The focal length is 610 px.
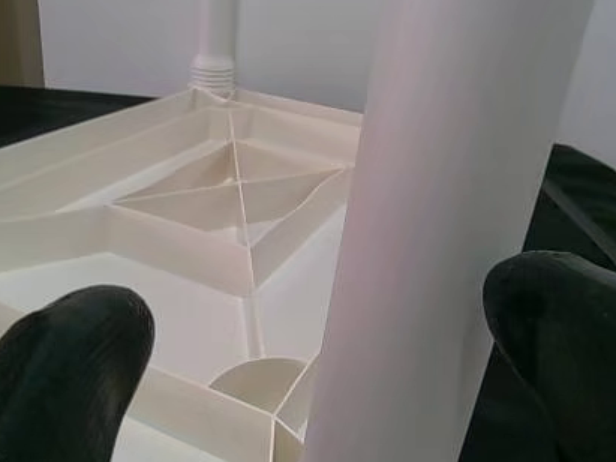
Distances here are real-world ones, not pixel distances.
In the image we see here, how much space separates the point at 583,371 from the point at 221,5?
21.60 inches

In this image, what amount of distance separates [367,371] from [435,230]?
29 millimetres

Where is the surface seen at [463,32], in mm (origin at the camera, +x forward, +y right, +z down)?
(94, 24, -30)

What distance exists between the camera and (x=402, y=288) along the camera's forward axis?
10.4 centimetres

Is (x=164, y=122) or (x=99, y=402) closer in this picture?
(x=99, y=402)

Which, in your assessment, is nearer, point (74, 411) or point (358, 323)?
point (74, 411)

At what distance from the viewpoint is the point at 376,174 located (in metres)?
0.103

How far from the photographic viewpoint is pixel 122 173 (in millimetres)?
406

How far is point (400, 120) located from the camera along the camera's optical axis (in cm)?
9.9

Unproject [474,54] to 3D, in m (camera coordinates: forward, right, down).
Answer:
(0.095, 0.025, -0.027)

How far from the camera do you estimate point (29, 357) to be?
6.8cm

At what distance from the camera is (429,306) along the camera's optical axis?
0.105 m

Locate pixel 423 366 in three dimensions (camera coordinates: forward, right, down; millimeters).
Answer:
(109, 20, 24)

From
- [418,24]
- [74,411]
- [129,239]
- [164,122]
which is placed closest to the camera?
[74,411]

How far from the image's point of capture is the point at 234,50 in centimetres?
58.6

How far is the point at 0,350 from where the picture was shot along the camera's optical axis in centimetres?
7.5

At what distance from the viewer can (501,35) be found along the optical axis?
9.5cm

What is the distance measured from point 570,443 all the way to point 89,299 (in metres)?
0.069

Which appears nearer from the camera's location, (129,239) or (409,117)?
(409,117)

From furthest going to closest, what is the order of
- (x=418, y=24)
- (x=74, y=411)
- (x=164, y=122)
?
(x=164, y=122), (x=418, y=24), (x=74, y=411)

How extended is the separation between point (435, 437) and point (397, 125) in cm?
6.0

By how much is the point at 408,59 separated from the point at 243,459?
12.4 centimetres

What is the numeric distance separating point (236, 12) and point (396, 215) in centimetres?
52.0
